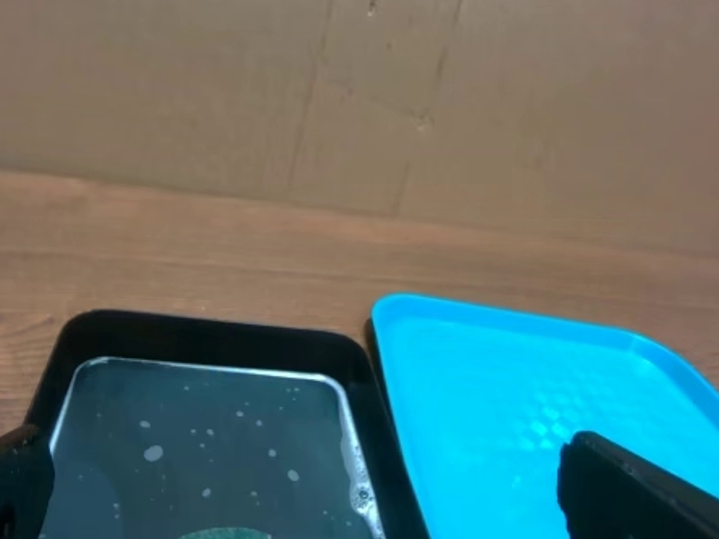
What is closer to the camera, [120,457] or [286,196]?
[120,457]

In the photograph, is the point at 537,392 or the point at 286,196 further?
the point at 286,196

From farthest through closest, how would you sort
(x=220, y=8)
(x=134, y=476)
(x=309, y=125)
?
1. (x=309, y=125)
2. (x=220, y=8)
3. (x=134, y=476)

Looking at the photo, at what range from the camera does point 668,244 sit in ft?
2.813

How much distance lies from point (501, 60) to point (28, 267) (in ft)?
1.763

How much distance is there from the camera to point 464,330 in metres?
0.482

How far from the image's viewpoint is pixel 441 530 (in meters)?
0.292

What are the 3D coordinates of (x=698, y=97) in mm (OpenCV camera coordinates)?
(441, -225, 728)

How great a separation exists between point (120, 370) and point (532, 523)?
0.262m

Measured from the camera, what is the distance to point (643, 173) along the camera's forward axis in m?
0.769

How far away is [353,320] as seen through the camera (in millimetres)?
447

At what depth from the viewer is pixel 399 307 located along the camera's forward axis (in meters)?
0.468

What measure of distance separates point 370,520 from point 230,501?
7.4cm

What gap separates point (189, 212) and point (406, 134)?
271 millimetres

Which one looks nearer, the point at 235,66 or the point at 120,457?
the point at 120,457

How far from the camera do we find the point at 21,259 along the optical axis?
1.293 ft

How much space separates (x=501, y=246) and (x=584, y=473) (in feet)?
2.009

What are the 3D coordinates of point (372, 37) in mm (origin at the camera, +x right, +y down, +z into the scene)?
(13, -247, 562)

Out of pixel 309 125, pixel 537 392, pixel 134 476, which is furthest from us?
pixel 309 125

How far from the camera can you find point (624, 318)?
59.2 cm

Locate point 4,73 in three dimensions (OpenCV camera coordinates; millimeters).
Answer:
(-347, -192, 476)

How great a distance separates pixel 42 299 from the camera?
361mm

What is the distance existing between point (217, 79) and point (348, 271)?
0.245 meters
